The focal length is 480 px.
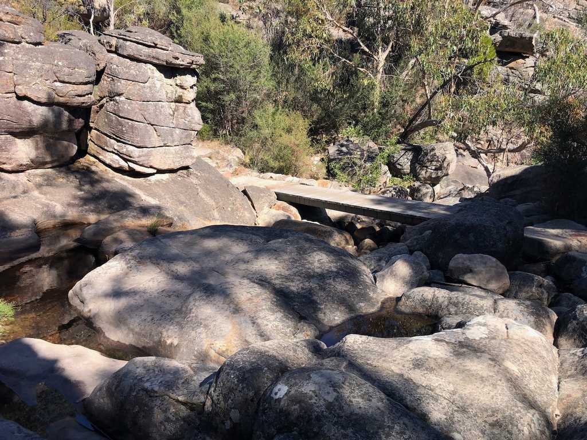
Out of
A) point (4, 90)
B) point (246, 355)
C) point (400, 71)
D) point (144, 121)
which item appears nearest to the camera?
point (246, 355)

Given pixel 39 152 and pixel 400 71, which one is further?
pixel 400 71

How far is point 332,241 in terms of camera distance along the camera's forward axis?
9.62 m

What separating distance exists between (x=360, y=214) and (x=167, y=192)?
13.8ft

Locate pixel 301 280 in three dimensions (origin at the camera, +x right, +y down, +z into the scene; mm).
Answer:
(96, 753, 5973)

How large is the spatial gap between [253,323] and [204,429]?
1.77m

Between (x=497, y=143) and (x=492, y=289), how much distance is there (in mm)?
13498

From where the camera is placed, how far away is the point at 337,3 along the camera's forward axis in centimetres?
1684

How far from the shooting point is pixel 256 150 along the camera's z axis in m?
15.9

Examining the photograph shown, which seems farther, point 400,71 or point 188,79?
point 400,71

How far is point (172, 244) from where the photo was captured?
22.5 ft

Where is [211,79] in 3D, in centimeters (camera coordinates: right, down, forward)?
(-287, -491, 1672)

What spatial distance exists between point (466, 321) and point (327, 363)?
183 centimetres

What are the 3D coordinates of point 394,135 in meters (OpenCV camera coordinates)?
(3.72, -3.11, 17.66)

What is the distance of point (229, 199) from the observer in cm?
1092

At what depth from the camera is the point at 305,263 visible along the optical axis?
20.9ft

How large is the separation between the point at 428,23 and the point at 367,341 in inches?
569

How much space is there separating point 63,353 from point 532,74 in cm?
1783

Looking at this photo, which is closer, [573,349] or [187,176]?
[573,349]

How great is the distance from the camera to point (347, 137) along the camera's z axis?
17297mm

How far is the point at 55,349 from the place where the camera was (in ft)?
15.2

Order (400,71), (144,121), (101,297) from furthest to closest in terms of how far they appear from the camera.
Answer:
(400,71) > (144,121) > (101,297)

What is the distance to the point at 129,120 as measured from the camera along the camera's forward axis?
9773 millimetres
